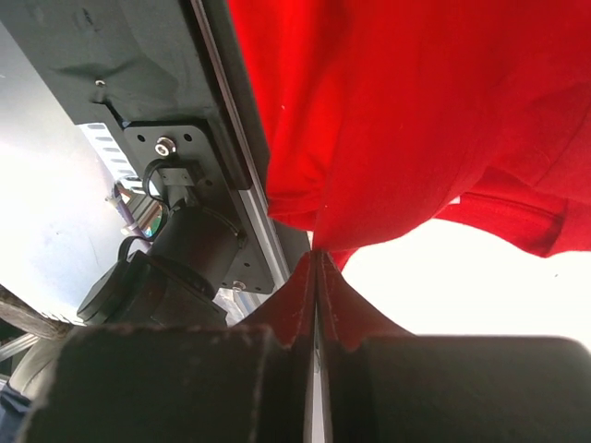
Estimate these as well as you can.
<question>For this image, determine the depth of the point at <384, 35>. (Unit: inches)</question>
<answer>About 6.7 in from the camera.</answer>
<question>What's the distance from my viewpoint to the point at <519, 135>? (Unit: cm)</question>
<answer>The point at <519, 135> sits about 19.6 cm away.</answer>
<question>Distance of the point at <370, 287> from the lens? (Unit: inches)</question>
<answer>Its depth is about 13.0 in.</answer>
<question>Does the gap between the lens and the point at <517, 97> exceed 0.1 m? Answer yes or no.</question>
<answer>Yes.</answer>
